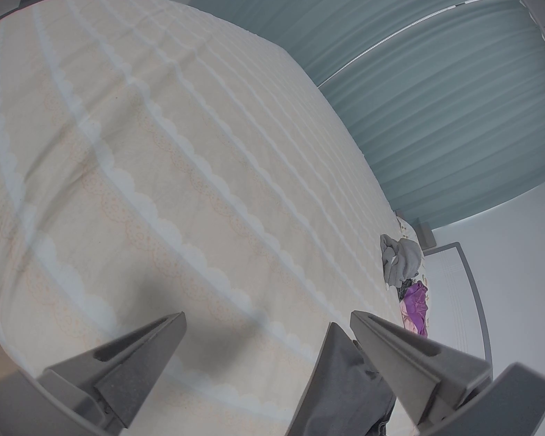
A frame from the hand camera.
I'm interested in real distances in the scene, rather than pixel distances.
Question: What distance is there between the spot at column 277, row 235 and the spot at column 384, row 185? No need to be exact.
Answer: 1629 mm

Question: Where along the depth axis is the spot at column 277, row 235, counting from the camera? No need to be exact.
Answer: 219 mm

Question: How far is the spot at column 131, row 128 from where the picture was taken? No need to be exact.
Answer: 132 mm

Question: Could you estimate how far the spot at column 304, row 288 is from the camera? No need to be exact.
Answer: 219 mm

